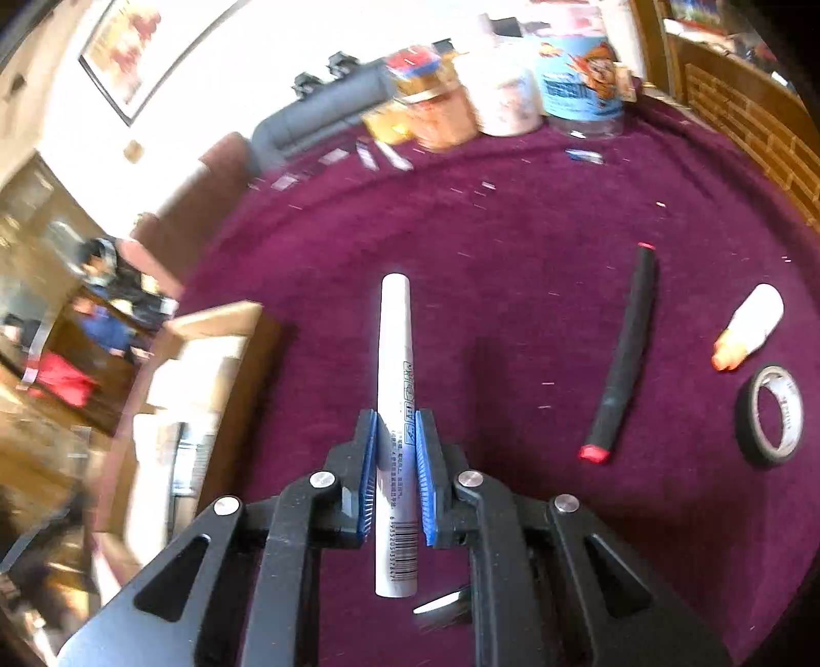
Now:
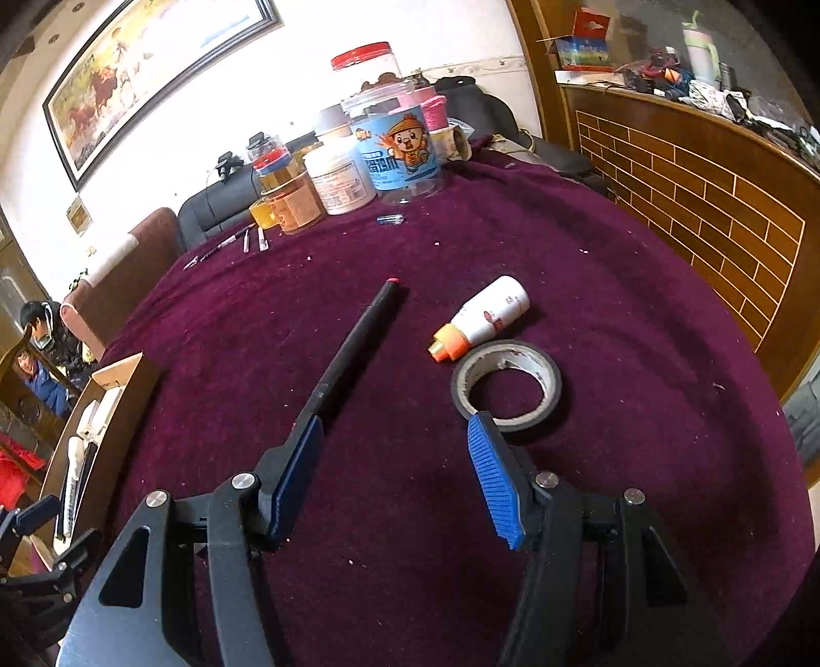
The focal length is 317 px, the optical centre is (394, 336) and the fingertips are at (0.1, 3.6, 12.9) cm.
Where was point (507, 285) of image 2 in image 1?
[770, 295]
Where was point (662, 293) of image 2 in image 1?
out of view
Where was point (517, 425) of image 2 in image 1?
[779, 457]
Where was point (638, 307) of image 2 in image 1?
out of view
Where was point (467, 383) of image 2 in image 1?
[757, 404]
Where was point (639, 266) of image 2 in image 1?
out of view
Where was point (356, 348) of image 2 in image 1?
[637, 336]
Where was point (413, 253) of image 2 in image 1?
[636, 207]
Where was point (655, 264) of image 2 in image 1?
out of view
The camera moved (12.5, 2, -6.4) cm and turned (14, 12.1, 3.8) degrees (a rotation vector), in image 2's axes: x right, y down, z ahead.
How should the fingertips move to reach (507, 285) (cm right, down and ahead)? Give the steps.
Same point in image 1: (770, 295)
Lens distortion: too large to triangulate
Depth by eye ≈ 18.5 cm
Right of the camera ≈ 7.0 cm
Down from the camera ≈ -3.2 cm
From the fingertips = (right, down, depth) − fingertips = (7.0, -3.2, 18.5) − (0.1, 3.6, 12.9) = (6.9, -6.8, 5.6) cm
Would closing now pinch that exact spot? no
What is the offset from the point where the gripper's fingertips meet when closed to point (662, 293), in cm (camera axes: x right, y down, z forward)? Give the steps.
Same point in image 1: out of view, so can't triangulate
Depth by eye ≈ 15.3 cm
Right of the camera ≈ 18.0 cm
Down from the camera ≈ -2.9 cm
From the fingertips = (right, down, depth) − fingertips = (18.0, -2.9, 15.3) − (0.1, 3.6, 12.9) = (17.9, -6.5, 2.4) cm
Would closing now pinch that exact spot? no
